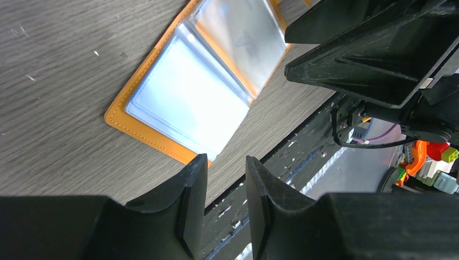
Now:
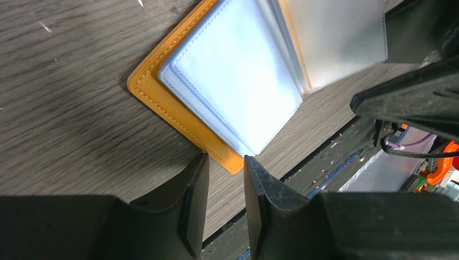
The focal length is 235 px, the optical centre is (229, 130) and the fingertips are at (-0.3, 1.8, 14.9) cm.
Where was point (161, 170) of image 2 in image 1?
[128, 173]
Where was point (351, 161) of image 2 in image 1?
[313, 157]
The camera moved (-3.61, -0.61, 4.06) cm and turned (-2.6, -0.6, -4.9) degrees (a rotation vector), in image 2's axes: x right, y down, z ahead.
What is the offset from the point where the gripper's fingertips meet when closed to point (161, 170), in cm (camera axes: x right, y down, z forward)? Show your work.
Same point in image 1: (128, 173)
Lens distortion: small
Corrected for the turn = (128, 173) rotated by (2.6, 0.6, 4.9) degrees = (129, 153)
Shift in x = 129 − 161 = -32 px
Pixels from centre = 129 − 229 = -100 px
Depth = (focal length × move right − pixels from centre × move ahead) / shift = (235 × (-3.61) − (-100) × 4.06) / (-32) = (-848.35 − (-406)) / (-32) = -442.35 / (-32) = 13.8 cm
Right of the camera = (x − centre x) × depth / focal length = (161 − 229) × 13.8 / 235 = -4.0 cm
Down from the camera = (y − centre y) × depth / focal length = (170 − 130) × 13.8 / 235 = 2.3 cm
From the fingertips = (right, down, depth) − fingertips = (-4.0, 2.3, 13.8) − (-0.3, 1.8, 14.9) = (-3.7, 0.5, -1.1) cm
Between the fingers? maybe
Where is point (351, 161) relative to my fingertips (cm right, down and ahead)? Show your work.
Same point in image 1: (313, 157)
Lens distortion: small
Corrected for the turn = (313, 157) rotated by (2.6, 0.6, 4.9) degrees = (313, 153)
Shift in x = 313 − 351 = -38 px
Pixels from centre = 313 − 229 = 84 px
Depth = (focal length × move right − pixels from centre × move ahead) / shift = (235 × (-3.61) − 84 × 4.06) / (-38) = (-848.35 − 341.04) / (-38) = -1189.39 / (-38) = 31.3 cm
Right of the camera ≈ 16.4 cm
Down from the camera ≈ 4.2 cm
From the fingertips = (right, down, depth) − fingertips = (16.4, 4.2, 31.3) − (-0.3, 1.8, 14.9) = (16.7, 2.4, 16.4) cm
Between the fingers? no
